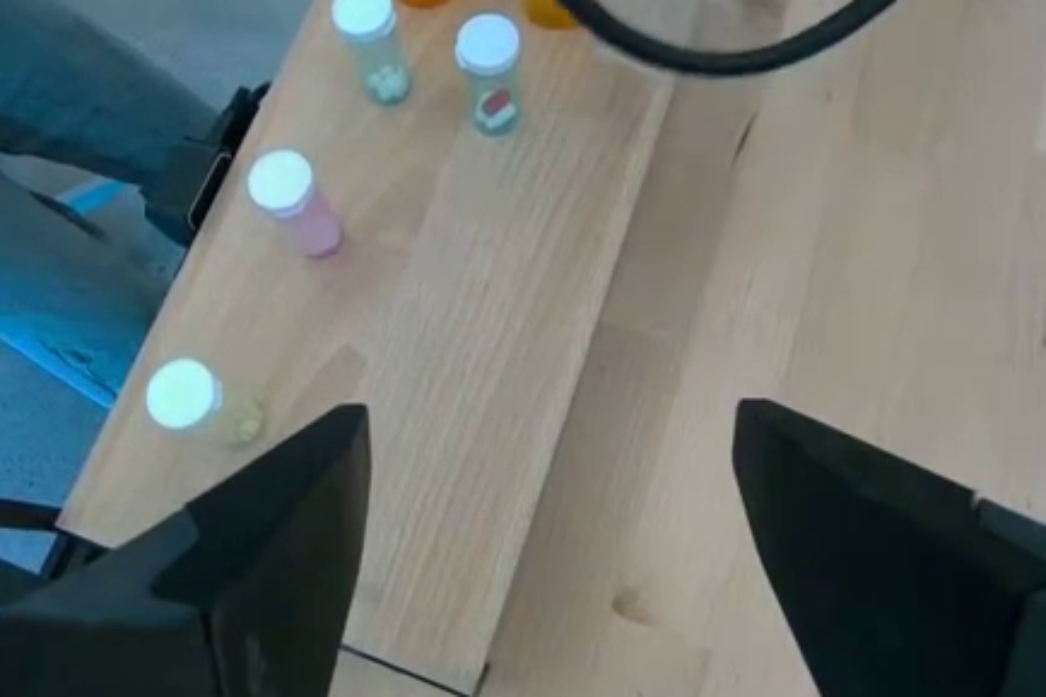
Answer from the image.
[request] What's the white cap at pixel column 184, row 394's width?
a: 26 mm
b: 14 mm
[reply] a
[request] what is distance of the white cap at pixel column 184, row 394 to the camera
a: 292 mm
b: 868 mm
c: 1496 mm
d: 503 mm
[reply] a
